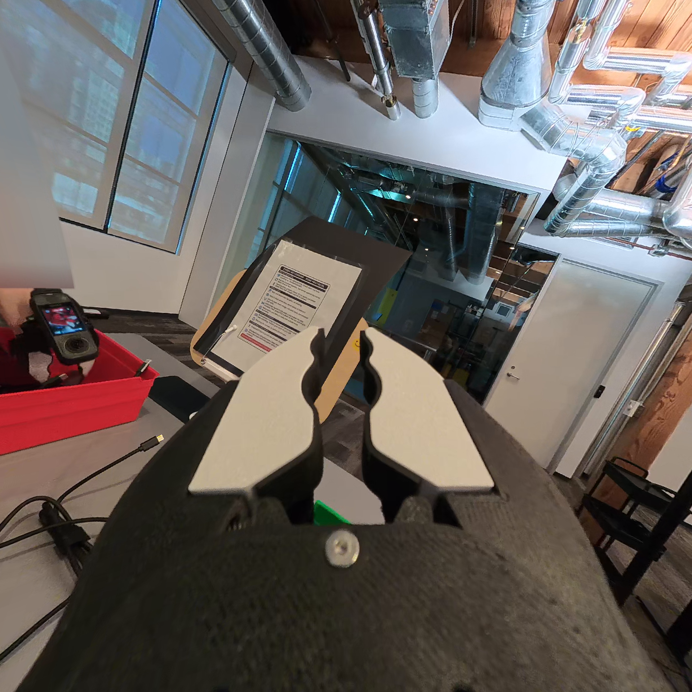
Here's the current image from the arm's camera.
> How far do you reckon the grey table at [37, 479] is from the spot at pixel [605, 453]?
5.1 meters.
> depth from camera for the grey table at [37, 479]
0.4 meters.
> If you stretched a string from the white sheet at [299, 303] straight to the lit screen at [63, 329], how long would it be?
0.4 meters.
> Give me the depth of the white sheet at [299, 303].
0.6 meters.
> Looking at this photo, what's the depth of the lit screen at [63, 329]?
0.4 meters.
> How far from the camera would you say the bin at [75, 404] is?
0.4 meters.
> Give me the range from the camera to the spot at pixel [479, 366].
3.8 meters.
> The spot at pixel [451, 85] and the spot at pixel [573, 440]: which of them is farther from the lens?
The spot at pixel [573, 440].
